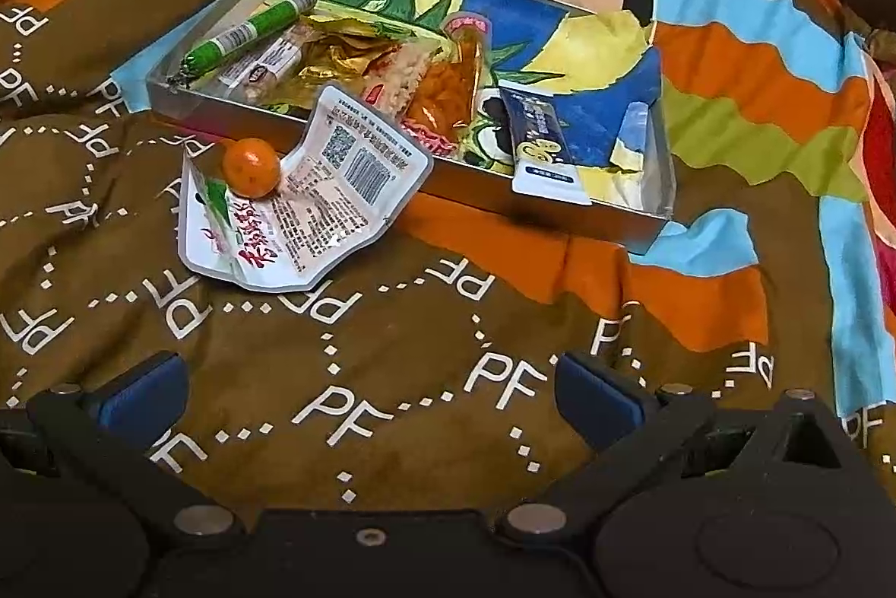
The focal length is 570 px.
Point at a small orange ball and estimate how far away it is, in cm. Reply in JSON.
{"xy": [251, 168], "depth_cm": 30.4}
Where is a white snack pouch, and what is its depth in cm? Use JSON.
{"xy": [305, 205], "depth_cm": 30.4}
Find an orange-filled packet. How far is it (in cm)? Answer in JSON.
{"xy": [445, 90], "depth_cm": 37.1}
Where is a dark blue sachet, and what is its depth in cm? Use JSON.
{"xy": [544, 144], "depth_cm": 33.2}
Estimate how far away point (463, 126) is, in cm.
36.5
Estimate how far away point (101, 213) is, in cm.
27.1
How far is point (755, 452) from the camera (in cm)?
6.3
